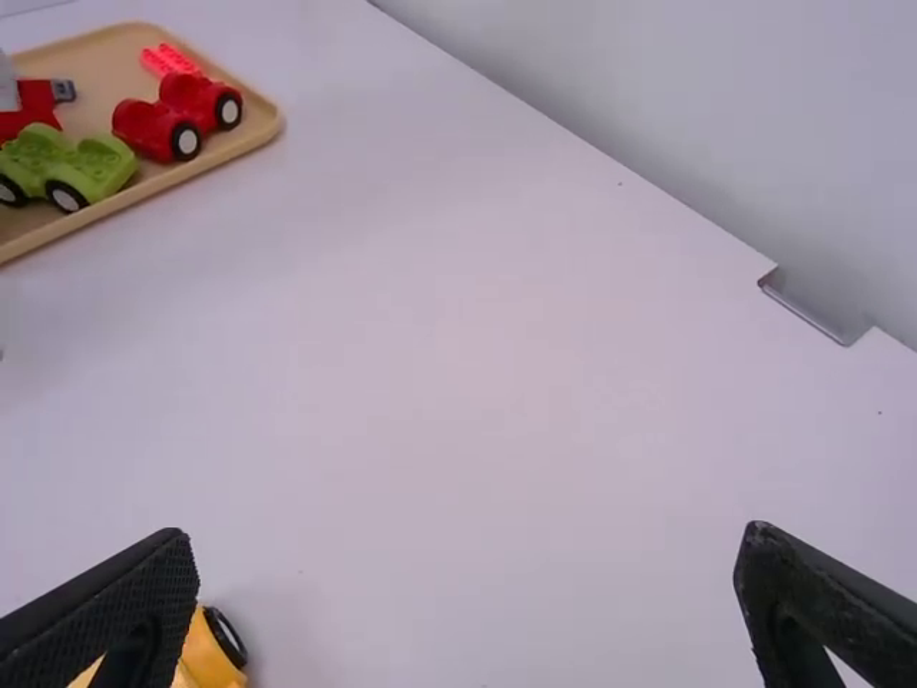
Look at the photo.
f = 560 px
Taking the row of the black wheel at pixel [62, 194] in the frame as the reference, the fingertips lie below it.
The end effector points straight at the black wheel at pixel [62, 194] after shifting 11 inches to the left and 0 inches up.
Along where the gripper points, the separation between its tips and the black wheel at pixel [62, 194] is 12 inches.
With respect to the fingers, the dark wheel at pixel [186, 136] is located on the left.
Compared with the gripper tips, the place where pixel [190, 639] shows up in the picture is lower.
